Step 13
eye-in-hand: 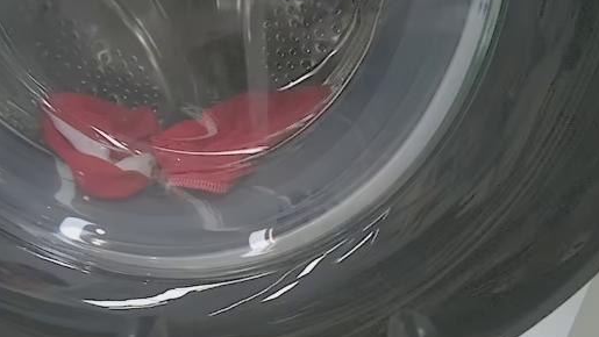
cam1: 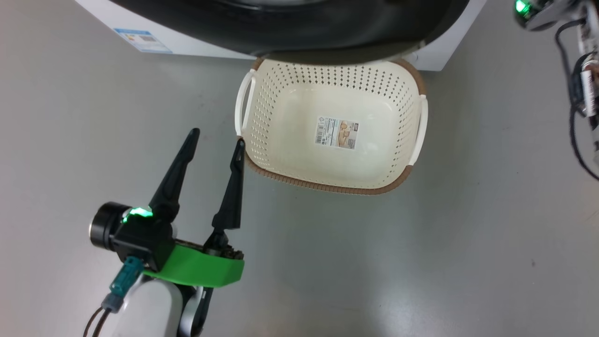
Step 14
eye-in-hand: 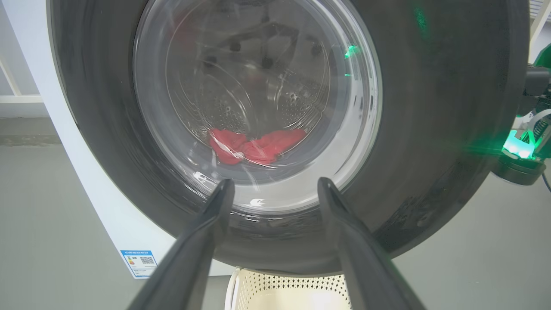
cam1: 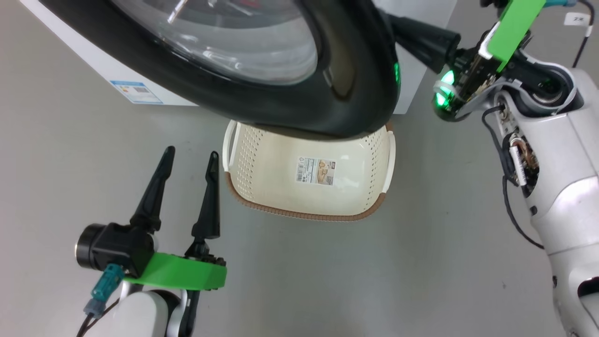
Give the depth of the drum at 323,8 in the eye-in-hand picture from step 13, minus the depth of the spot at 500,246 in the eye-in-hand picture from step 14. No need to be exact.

-28 cm.

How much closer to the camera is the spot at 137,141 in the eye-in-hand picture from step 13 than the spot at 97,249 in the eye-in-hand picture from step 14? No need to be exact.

22 cm.

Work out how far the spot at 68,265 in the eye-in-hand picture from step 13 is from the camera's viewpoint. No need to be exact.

About 32 cm.

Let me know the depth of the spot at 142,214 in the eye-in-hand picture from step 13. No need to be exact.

About 36 cm.

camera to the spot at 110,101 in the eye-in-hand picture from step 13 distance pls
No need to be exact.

About 36 cm.

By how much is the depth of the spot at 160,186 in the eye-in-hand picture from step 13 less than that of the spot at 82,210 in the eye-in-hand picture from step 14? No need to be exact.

34 cm.

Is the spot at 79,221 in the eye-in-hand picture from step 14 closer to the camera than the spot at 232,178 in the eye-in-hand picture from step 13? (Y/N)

N.

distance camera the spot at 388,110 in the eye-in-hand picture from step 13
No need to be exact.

About 33 cm.

